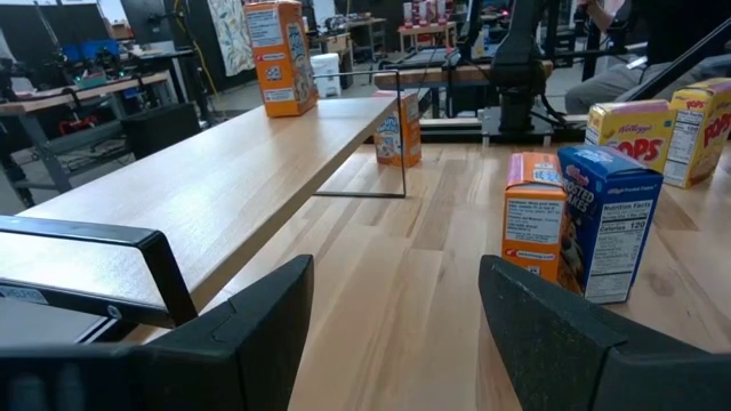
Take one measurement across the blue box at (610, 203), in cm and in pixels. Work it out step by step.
True size ≈ 12.9 cm
Endpoints: (609, 147), (612, 301)
Size in pixels = √((612 - 609)² + (301 - 147)²) = 154 px
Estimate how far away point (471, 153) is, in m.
0.68
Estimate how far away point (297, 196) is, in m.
0.24
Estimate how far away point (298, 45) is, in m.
0.43
